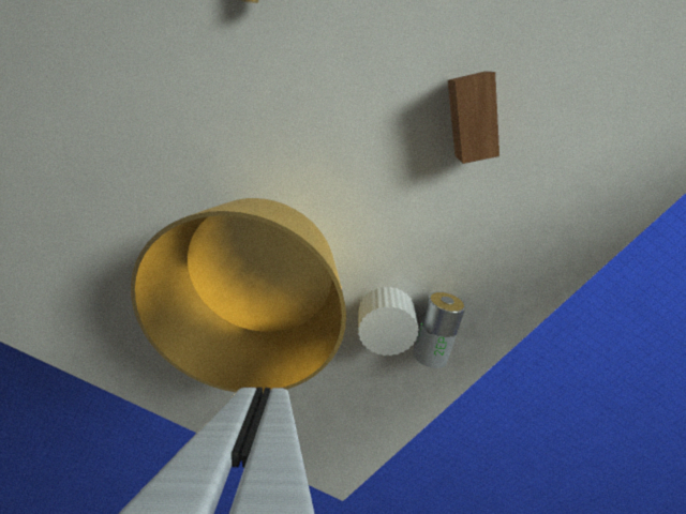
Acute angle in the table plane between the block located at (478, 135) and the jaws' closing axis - 77°
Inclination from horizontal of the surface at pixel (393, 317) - 0°
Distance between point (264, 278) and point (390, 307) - 9.3 centimetres
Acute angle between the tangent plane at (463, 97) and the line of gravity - 89°
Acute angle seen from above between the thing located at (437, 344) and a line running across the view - 82°
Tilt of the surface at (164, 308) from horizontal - 79°
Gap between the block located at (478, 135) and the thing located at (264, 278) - 9.4 centimetres
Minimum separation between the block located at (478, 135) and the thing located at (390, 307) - 10.0 centimetres
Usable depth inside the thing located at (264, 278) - 5.2 centimetres
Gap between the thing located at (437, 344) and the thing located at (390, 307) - 0.4 centimetres
